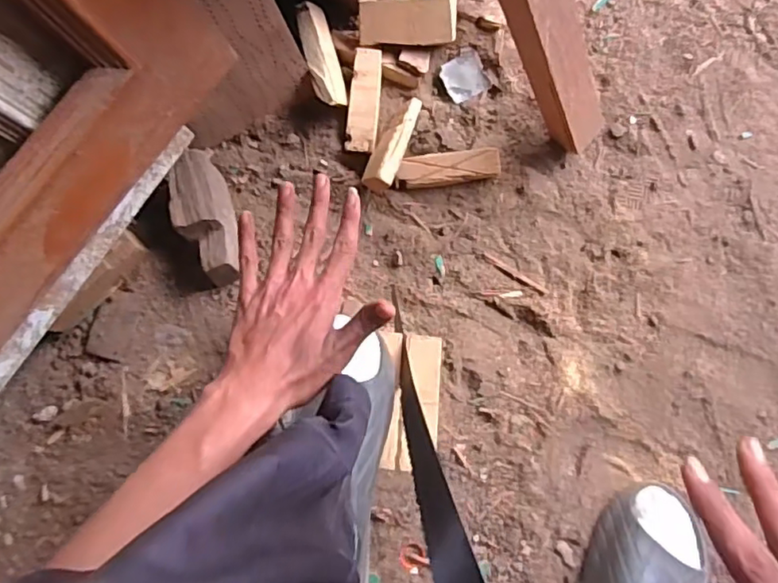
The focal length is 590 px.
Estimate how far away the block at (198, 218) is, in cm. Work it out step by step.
Opposite edges: (184, 151), (226, 286)
True span ≈ 16.7 cm
Span in pixels = sqrt((226 - 184)^2 + (286 - 151)^2) = 141 px
Depth = focal length * true span / span in pixels = 590 * 16.7 / 141 = 69.9 cm
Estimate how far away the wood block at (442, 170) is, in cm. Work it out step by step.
Opposite edges: (396, 174), (501, 162)
True span ≈ 13.1 cm
Span in pixels = sqrt((501 - 396)^2 + (174 - 162)^2) = 106 px
Depth = focal length * true span / span in pixels = 590 * 13.1 / 106 = 72.9 cm
